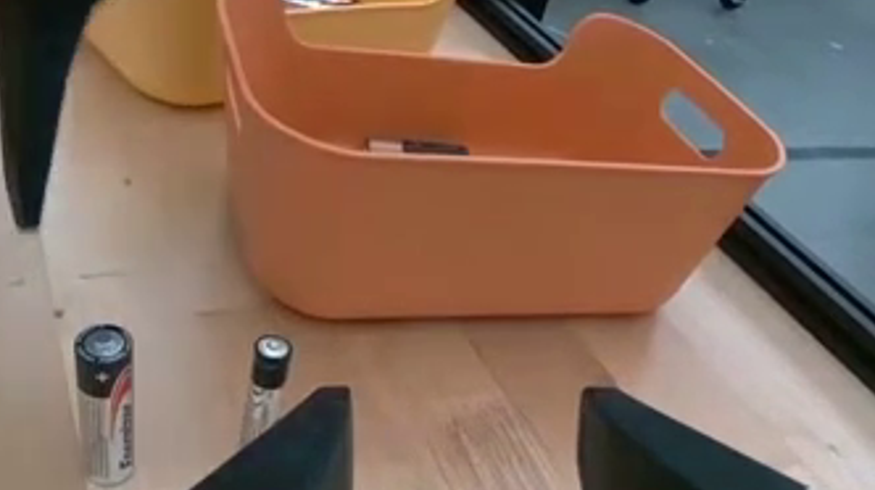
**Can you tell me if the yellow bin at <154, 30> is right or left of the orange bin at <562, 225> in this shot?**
left

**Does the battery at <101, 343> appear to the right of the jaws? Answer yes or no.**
no

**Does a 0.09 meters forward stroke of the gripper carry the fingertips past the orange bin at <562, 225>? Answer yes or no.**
no

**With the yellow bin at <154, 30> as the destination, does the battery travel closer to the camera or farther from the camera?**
farther

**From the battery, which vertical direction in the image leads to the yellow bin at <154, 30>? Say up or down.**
up

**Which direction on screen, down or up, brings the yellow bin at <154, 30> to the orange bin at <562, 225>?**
down

